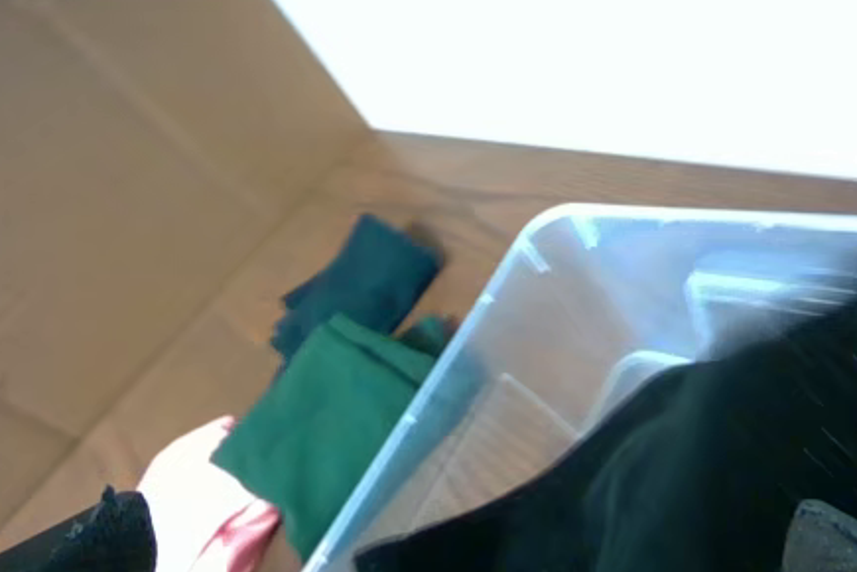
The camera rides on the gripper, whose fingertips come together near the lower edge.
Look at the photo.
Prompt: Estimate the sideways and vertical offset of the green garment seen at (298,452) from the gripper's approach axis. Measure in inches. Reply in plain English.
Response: To line the gripper up with the green garment seen at (298,452) in its own frame, it should move 5.1 inches to the left and 8.8 inches down.

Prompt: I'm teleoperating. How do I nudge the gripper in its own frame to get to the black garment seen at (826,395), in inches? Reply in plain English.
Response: Using the gripper's own axes, the move from the fingertips to the black garment seen at (826,395) is 5.5 inches to the right, 2.5 inches down and 5.7 inches forward.

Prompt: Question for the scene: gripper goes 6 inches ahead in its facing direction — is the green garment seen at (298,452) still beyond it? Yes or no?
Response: Yes

